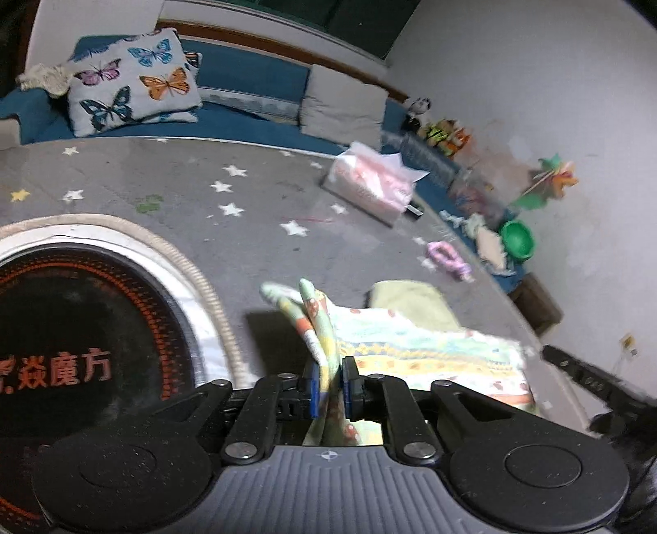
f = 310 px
Question: State how much farther from the camera point column 344, row 134 is than point column 148, row 84. Tell me briefly.
Answer: It's 82 cm deeper.

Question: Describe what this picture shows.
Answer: A black gripper is at a patterned, light-colored cloth on a gray table with white stars, with a round black cooktop on the left and a blue sofa with pillows behind it.

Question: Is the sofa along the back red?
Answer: No, it is blue.

Question: Tell me the distance between the camera and the cloth @ column 431, row 348. Tell me briefly.
Answer: About 25 cm.

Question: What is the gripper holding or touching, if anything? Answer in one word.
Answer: Cloth

